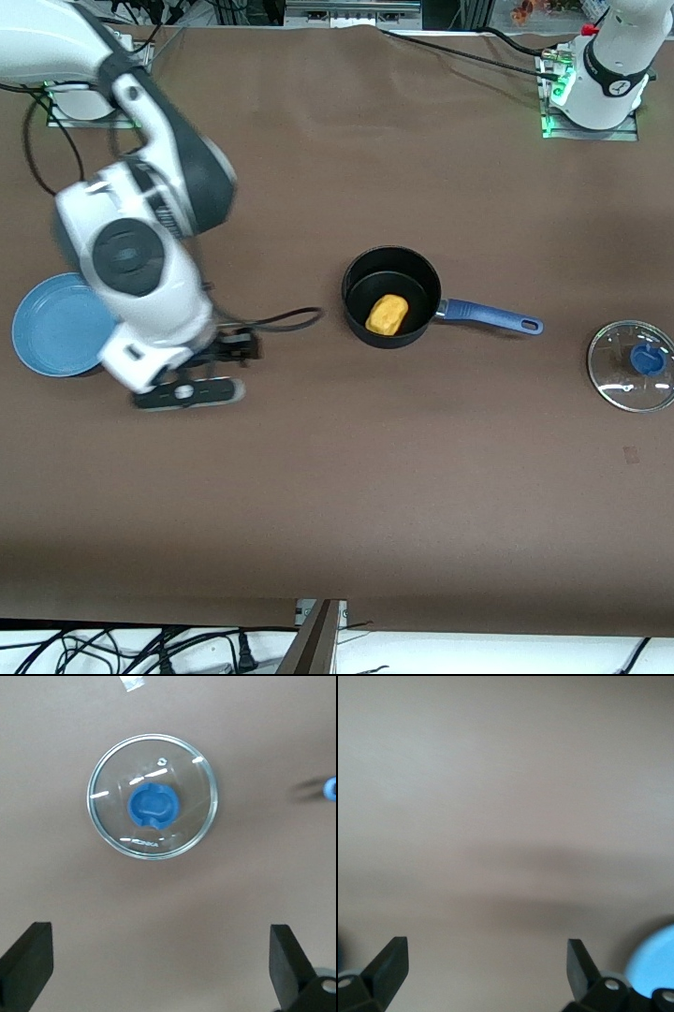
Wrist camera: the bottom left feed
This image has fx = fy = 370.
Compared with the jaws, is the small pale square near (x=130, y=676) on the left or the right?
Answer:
Left.
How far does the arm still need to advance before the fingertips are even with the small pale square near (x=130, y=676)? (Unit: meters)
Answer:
0.315 meters.
